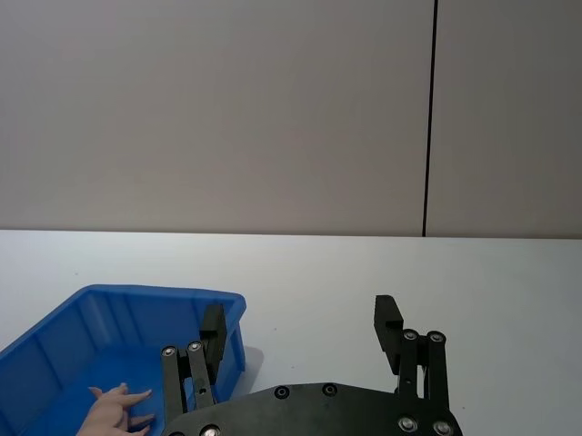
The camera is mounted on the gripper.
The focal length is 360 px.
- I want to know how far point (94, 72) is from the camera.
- 0.531 meters
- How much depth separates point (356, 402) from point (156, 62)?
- 0.398 meters
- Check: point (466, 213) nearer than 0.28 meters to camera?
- no
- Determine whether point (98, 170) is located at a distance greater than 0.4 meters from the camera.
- yes
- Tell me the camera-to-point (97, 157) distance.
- 0.595 meters
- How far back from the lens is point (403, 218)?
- 0.533 meters
